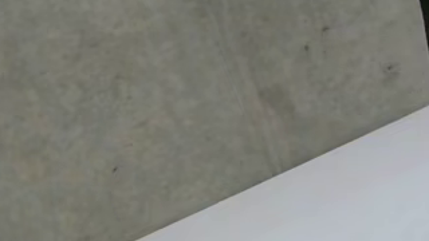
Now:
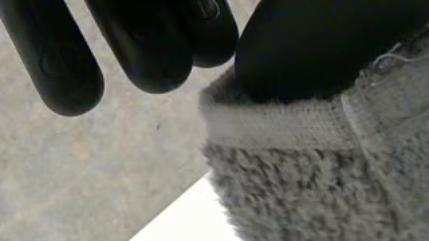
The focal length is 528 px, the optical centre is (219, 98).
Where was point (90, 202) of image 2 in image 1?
[14, 229]
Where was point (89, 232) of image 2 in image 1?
out of view
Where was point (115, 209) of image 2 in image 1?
out of view
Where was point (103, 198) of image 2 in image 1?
[30, 229]
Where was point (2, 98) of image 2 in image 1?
out of view
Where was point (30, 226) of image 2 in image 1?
out of view
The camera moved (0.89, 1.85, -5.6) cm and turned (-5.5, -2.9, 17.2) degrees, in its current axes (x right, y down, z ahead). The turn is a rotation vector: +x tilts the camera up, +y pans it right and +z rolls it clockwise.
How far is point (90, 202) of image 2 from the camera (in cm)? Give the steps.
Match in image 1: (14, 229)
Lens distortion: small
Without the rotation = (14, 229) rotated by (5.5, 2.9, -17.2) degrees = (87, 224)
Disparity in y = 224 - 202 = 22 px
Pixels from centre = 224 - 98 = 126 px
Depth = (focal length · move down - pixels from centre · move ahead) / disparity = (528 · 1.85 - 126 · (-5.6)) / 22 = (976.8 - (-705.6)) / 22 = 1682.4 / 22 = 76.5 cm
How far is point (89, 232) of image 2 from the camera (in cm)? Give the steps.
Match in image 1: out of view, so can't triangulate
Depth by eye ≈ 75.8 cm
